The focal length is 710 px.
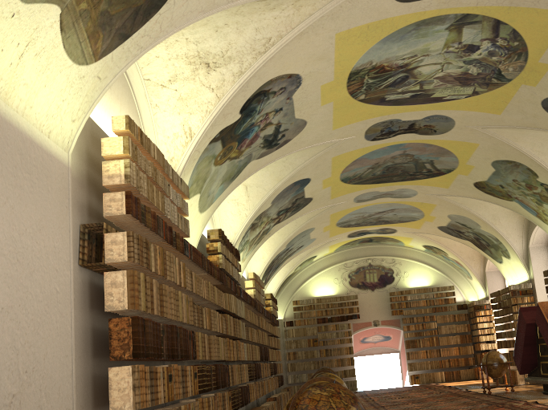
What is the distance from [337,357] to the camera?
3688 centimetres

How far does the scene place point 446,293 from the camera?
36.4 m

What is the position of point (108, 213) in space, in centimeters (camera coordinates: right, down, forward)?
(-196, 10, 866)

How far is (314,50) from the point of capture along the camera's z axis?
12788 mm

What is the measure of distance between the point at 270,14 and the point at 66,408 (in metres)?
6.68

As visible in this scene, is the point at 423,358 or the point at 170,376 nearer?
the point at 170,376

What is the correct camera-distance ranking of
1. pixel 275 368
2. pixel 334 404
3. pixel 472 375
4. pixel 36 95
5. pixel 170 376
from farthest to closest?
pixel 472 375 > pixel 275 368 > pixel 170 376 > pixel 36 95 > pixel 334 404

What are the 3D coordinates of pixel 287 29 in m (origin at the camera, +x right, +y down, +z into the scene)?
(0.22, -2.89, 11.70)

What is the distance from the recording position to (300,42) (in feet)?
40.1

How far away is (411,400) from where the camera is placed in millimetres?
23814

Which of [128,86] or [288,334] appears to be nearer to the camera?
[128,86]

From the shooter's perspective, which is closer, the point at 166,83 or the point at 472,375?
the point at 166,83

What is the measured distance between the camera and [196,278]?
12.7 m

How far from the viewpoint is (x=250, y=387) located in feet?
65.0

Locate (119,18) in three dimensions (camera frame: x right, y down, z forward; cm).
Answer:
(-173, -210, 814)

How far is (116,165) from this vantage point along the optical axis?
8.79 m

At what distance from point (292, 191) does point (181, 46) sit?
10320 millimetres

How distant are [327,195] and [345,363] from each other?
14.4 metres

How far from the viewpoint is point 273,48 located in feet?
39.3

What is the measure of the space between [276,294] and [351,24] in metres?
25.9

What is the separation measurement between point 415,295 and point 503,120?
20.0m

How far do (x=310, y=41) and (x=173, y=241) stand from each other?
4.26 meters

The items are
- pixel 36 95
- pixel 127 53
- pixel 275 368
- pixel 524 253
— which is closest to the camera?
pixel 36 95
